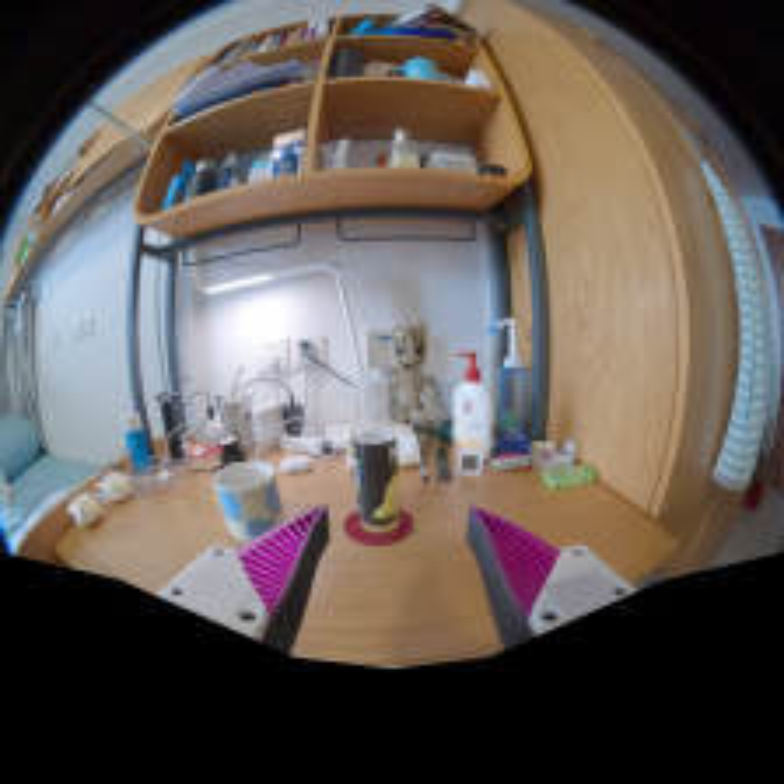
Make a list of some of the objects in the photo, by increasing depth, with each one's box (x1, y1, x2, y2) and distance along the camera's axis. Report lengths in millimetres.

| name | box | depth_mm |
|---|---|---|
| blue and white mug | [214, 462, 284, 542] | 300 |
| black and yellow cup | [350, 438, 399, 532] | 333 |
| red round coaster | [343, 511, 413, 546] | 363 |
| blue bottle | [161, 161, 196, 210] | 409 |
| green plastic packet | [542, 466, 595, 486] | 428 |
| white pump bottle | [452, 354, 494, 458] | 527 |
| robot figurine | [388, 322, 444, 430] | 624 |
| blue bottle | [490, 318, 532, 452] | 676 |

